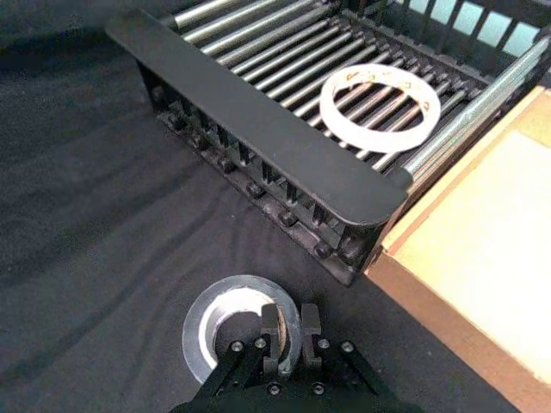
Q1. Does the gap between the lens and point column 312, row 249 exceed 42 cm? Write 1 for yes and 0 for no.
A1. 0

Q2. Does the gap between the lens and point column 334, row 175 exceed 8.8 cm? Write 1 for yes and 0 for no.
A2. 1

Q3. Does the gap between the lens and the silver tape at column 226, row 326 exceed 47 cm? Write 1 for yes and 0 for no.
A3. 0

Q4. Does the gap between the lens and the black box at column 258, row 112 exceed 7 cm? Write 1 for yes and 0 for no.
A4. 1

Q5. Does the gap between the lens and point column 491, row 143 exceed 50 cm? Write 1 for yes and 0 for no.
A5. 0

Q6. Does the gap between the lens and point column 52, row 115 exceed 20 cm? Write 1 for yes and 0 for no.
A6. 1

